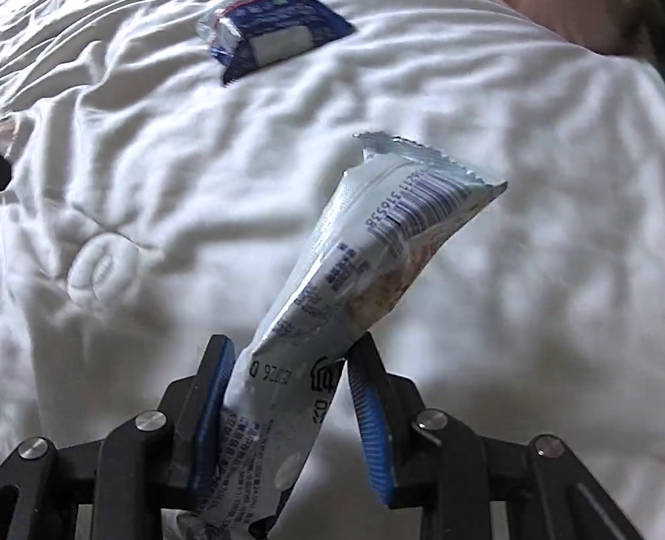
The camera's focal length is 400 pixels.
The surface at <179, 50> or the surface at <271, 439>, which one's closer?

The surface at <271, 439> is closer to the camera.

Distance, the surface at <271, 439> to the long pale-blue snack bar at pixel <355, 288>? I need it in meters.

About 0.044m, straight-line.

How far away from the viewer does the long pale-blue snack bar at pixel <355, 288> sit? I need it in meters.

Looks like 0.090m.

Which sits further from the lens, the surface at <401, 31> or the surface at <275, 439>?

The surface at <401, 31> is the more distant one.

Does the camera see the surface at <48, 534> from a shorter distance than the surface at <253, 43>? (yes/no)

yes

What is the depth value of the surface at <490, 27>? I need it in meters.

Roughly 0.222m from the viewpoint.

